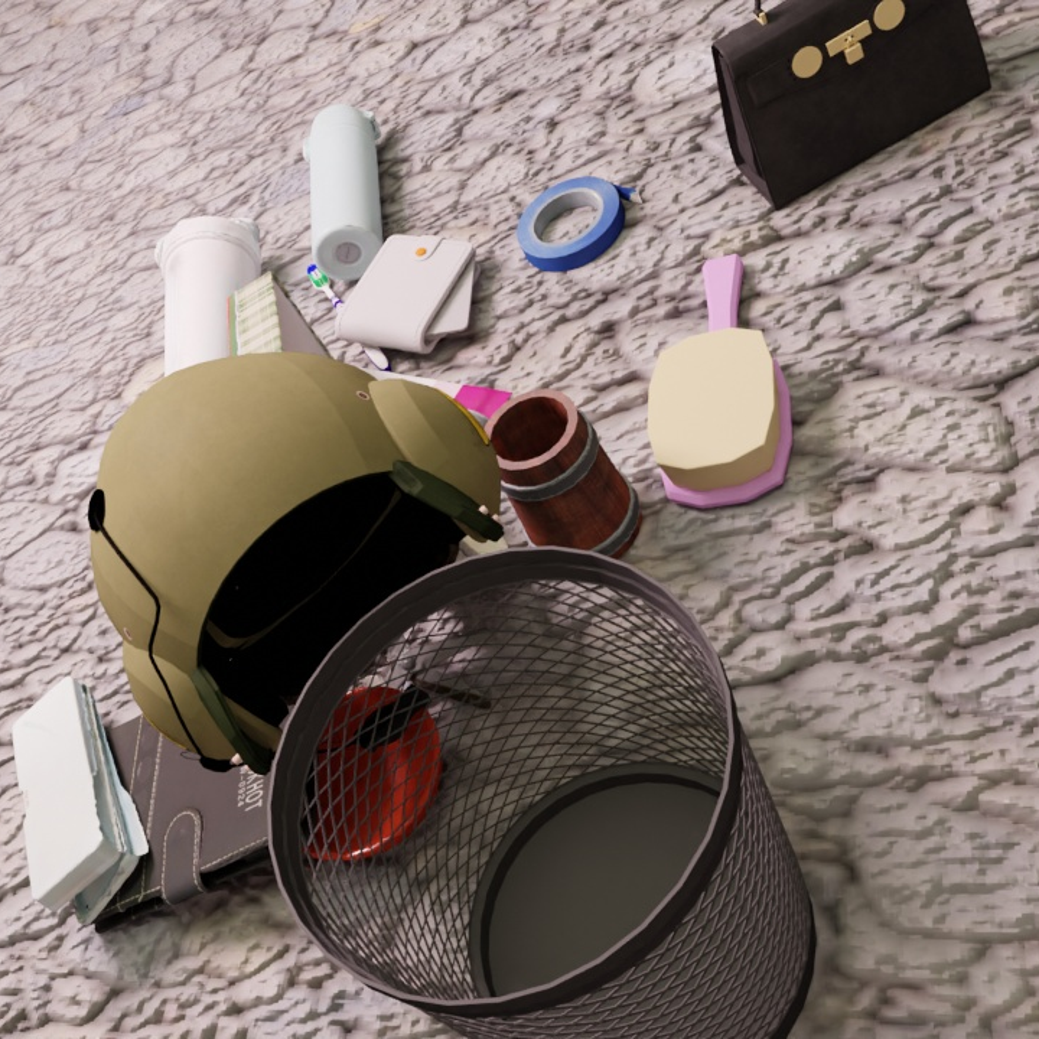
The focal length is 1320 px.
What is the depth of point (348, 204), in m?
1.22
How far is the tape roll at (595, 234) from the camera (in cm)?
110.7
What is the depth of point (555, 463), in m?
0.85
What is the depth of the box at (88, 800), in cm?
94.3
